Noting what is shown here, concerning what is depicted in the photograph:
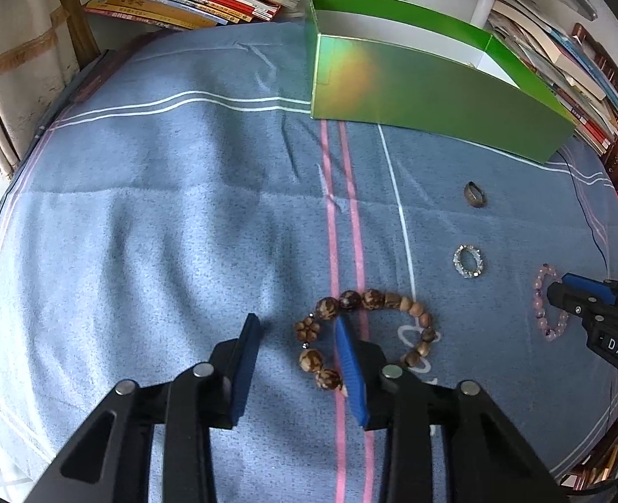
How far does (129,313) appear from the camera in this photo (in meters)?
0.12

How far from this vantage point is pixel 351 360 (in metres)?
0.09

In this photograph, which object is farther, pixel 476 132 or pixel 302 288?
pixel 476 132

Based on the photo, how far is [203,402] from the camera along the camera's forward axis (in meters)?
0.06

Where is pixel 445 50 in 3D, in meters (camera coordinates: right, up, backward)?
(0.197, 0.284, -0.259)

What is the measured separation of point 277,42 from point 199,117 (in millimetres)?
167

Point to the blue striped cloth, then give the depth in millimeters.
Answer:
[167,238], 141 millimeters

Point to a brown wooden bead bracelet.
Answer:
(383, 301)

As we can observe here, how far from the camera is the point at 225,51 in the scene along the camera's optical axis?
23.4cm

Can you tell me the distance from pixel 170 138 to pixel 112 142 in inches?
2.59

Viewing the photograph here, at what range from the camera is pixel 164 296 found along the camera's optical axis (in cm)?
12.8

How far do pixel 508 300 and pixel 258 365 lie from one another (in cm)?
16.3

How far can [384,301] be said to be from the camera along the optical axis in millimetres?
131

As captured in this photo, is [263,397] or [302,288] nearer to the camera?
[263,397]

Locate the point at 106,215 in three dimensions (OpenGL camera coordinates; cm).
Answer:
(-13.9, 2.5, -14.4)

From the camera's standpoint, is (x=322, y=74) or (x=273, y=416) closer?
(x=273, y=416)

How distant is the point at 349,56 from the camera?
13.4 centimetres

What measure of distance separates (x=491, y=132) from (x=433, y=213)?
11.9cm

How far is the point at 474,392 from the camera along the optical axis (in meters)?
0.06
